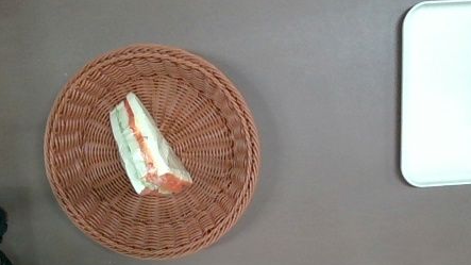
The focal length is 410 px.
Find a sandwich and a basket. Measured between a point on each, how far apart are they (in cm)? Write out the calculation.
Sandwich: at (147, 147), depth ~ 52.7 cm
Basket: at (215, 125), depth ~ 59.3 cm
Difference in the image plane ~ 9.0 cm
Depth difference = 59.3 - 52.7 = 6.6 cm
Straight-line distance = sqrt(difference in the image plane**2 + depth difference**2) = sqrt(9.0**2 + 6.6**2) = 11.2 cm
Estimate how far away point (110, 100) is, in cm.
58.3
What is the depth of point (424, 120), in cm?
60.8
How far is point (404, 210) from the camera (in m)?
0.63
